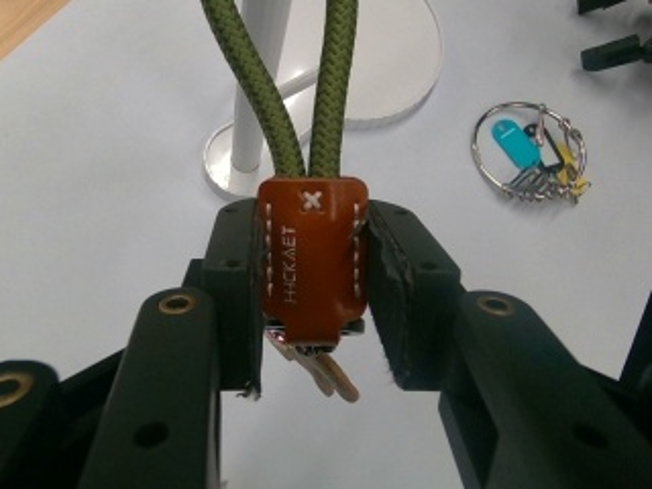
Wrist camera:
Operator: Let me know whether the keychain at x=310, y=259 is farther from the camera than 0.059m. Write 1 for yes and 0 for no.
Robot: 1
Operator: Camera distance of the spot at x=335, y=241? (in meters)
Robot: 0.10m.
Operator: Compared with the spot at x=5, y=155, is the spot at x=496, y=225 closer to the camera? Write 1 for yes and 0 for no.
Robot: 0
